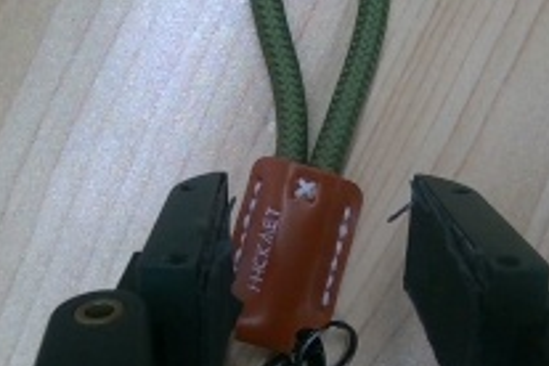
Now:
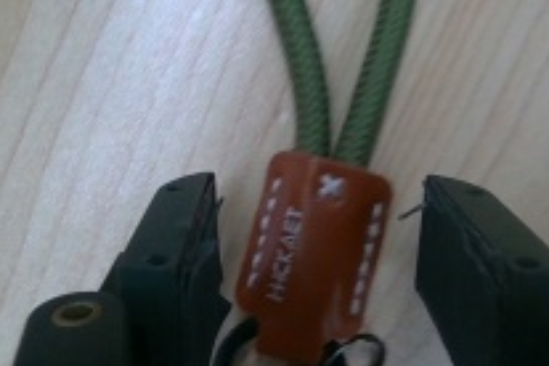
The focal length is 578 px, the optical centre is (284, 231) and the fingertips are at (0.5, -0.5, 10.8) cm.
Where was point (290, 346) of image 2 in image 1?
[267, 333]
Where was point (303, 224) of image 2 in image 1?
[280, 222]
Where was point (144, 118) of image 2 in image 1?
[146, 124]
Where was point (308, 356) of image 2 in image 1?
[284, 343]
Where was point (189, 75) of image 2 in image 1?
[188, 88]
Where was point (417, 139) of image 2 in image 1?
[390, 148]
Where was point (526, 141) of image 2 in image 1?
[486, 152]
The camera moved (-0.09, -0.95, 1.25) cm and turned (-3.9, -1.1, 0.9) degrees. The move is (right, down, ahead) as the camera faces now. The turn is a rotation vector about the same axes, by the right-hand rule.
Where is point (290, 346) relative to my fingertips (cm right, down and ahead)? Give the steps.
Match in image 1: (267, 333)
Lens distortion: small
With the camera's turn undone = (267, 333) rotated by (3.9, 1.1, -0.9) degrees = (279, 293)
Shift in y = 293 − 346 = -53 px
Pixels from centre = 293 − 231 = 62 px
Depth = (focal length × move down − pixels from centre × move ahead) ÷ shift = (578 × (-0.95) − 62 × 1.25) ÷ (-53) = (-549.1 − 77.5) ÷ (-53) = -626.6 ÷ (-53) = 11.8 cm
Right of the camera = (x − centre x) × depth ÷ focal length = (290 − 284) × 11.8 ÷ 578 = 0.1 cm
Down from the camera = (y − centre y) × depth ÷ focal length = (346 − 231) × 11.8 ÷ 578 = 2.3 cm
Offset = (right, down, depth) − fingertips = (0.1, 2.3, 11.8) − (0.5, -0.5, 10.8) = (-0.4, 2.8, 1.0) cm
Between the fingers? no
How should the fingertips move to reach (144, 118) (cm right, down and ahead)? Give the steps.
Match in image 1: (146, 124)
Lens distortion: small
With the camera's turn undone = (146, 124) rotated by (3.9, 1.1, -0.9) degrees = (154, 85)
Shift in y = 85 − 118 = -33 px
Pixels from centre = 85 − 231 = -146 px
Depth = (focal length × move down − pixels from centre × move ahead) ÷ shift = (578 × (-0.95) − (-146) × 1.25) ÷ (-33) = (-549.1 − (-182.5)) ÷ (-33) = -366.6 ÷ (-33) = 11.1 cm
Right of the camera = (x − centre x) × depth ÷ focal length = (144 − 284) × 11.1 ÷ 578 = -2.7 cm
Down from the camera = (y − centre y) × depth ÷ focal length = (118 − 231) × 11.1 ÷ 578 = -2.2 cm
Offset = (right, down, depth) − fingertips = (-2.7, -2.2, 11.1) − (0.5, -0.5, 10.8) = (-3.2, -1.7, 0.3) cm
Between the fingers? maybe
